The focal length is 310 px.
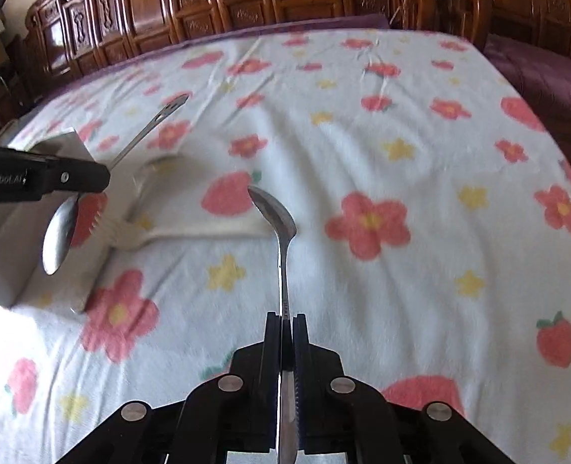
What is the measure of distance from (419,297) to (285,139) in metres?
0.181

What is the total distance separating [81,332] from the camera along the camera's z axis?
178 millimetres

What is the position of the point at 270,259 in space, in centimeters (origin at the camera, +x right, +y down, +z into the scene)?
(-0.9, 1.7, 19.3)

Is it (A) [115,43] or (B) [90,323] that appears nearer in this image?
(B) [90,323]

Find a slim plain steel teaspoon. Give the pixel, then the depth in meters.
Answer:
[280, 230], 0.153 meters

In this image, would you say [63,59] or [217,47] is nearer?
[217,47]

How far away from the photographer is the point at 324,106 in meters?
0.300

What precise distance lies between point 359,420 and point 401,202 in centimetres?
17.2

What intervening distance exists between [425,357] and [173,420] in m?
0.126

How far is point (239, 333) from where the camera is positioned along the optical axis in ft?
0.540

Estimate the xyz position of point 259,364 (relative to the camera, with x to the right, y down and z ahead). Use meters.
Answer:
(-0.007, 0.038, 0.082)

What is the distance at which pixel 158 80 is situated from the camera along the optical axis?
470mm

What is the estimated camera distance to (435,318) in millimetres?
150

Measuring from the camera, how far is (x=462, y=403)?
0.387ft

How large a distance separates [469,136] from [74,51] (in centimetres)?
185.7

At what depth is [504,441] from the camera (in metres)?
0.098

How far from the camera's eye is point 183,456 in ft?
0.151
